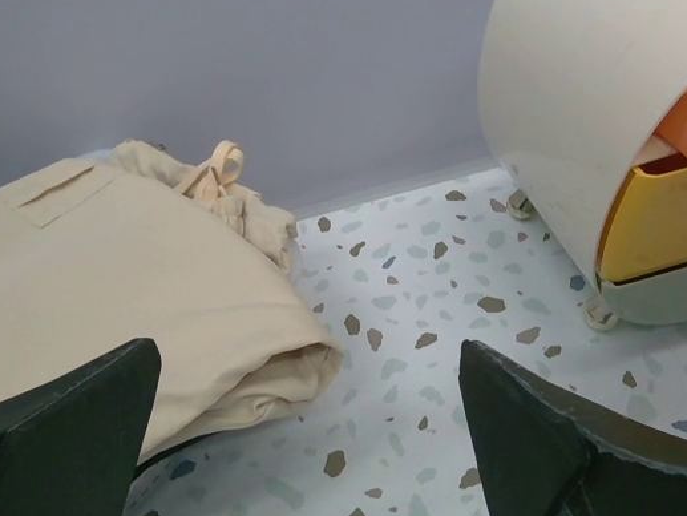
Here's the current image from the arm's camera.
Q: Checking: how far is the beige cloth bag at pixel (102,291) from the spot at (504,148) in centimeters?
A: About 28.7 centimetres.
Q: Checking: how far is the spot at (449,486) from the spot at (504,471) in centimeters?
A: About 24.5 centimetres.
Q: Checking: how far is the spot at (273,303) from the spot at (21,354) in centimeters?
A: About 13.0 centimetres.
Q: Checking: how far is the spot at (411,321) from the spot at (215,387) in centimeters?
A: About 20.6 centimetres.
